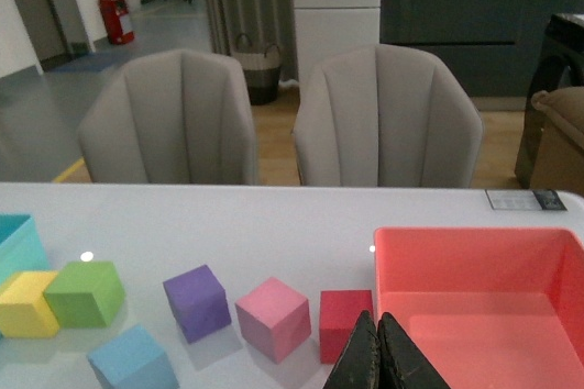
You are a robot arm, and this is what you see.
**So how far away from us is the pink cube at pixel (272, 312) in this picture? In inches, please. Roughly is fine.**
19 in

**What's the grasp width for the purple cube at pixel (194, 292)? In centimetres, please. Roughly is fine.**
7 cm

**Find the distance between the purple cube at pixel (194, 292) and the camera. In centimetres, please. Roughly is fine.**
52 cm

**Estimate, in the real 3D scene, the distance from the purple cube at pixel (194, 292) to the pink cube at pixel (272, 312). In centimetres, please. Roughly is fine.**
10 cm

